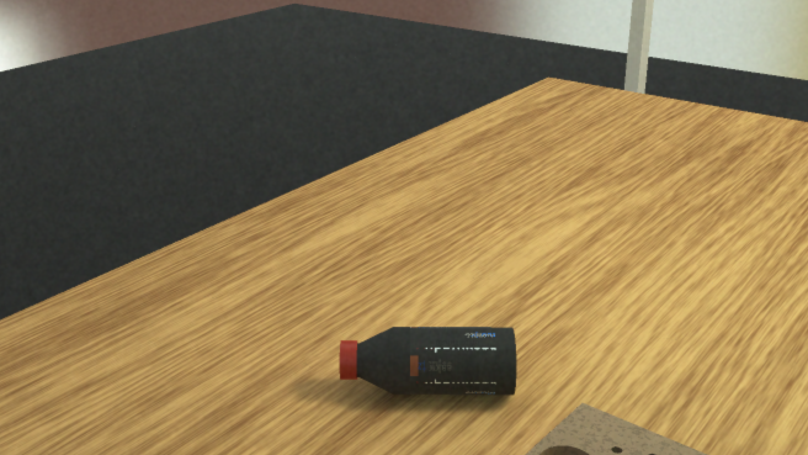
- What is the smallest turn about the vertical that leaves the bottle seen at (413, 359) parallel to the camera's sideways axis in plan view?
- around 0 deg
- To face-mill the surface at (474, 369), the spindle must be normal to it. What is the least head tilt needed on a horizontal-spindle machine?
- around 18 deg
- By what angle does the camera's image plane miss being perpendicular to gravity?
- around 66 deg
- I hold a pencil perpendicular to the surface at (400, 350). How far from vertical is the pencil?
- around 41 deg
